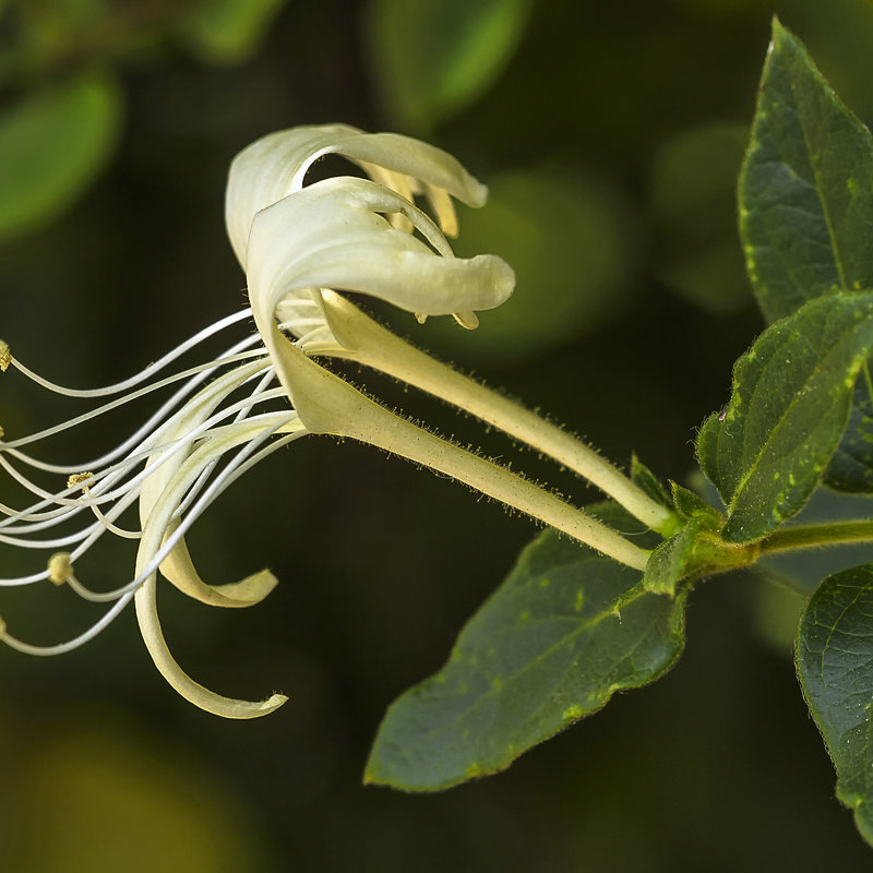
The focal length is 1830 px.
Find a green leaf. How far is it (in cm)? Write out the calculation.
Pixel: (530, 665)
Edges: (366, 780), (654, 539)
Size in pixels = √((654 - 366)² + (780 - 539)²) = 376 px
Physical size ≈ 2.3 cm
Distance = focal length × physical size / size in pixels = 1830 × 2.3 / 376 = 11.2 cm
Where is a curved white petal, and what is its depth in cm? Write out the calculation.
Pixel: (360, 255)
Edges: (253, 240), (513, 279)
Size in pixels = √((513 - 253)² + (279 - 240)²) = 263 px
Physical size ≈ 1.3 cm
Distance = focal length × physical size / size in pixels = 1830 × 1.3 / 263 = 9.0 cm
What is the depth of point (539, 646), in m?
0.110
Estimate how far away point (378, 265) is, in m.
0.092
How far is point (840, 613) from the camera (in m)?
0.103
